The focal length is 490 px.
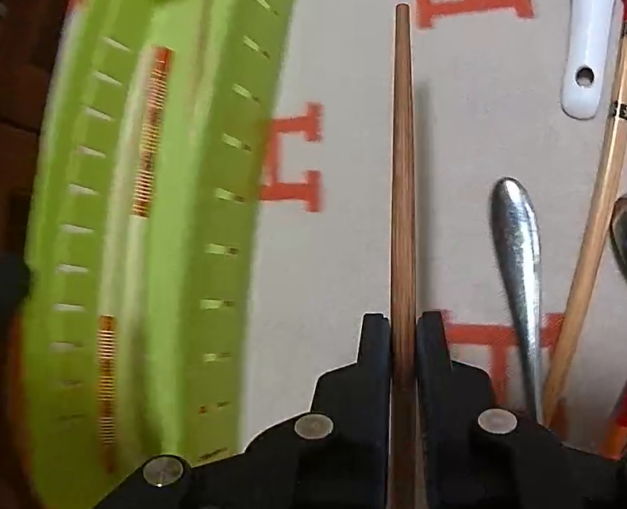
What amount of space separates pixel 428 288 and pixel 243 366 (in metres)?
0.09

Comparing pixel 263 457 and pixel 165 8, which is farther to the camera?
pixel 165 8

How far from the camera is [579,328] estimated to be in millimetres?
138

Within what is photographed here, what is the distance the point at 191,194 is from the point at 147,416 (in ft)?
0.43

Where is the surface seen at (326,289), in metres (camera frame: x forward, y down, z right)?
(0.188, 0.014, 0.005)

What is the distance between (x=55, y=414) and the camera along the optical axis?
232 mm

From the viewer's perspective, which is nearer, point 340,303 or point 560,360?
point 560,360

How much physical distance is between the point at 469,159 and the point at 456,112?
0.02 metres

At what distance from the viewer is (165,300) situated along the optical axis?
0.23 metres

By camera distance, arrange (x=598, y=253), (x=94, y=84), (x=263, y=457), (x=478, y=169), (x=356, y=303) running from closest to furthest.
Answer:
(x=263, y=457) < (x=598, y=253) < (x=478, y=169) < (x=356, y=303) < (x=94, y=84)

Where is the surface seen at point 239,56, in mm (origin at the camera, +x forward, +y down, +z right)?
(178, -76, -31)

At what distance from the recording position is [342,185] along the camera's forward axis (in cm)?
18.8

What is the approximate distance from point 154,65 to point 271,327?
160 mm

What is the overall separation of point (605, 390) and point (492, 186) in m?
0.08

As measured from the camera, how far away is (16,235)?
1.253ft

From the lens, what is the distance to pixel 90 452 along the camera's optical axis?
248mm

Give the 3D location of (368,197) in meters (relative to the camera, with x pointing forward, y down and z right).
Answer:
(0.182, -0.022, 0.021)

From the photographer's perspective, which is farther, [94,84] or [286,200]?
[94,84]

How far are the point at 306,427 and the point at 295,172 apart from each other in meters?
0.14

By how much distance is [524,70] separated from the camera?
0.502ft

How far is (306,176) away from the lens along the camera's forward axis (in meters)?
0.20

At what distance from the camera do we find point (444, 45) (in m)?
0.17

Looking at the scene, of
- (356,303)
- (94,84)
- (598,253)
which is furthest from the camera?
(94,84)
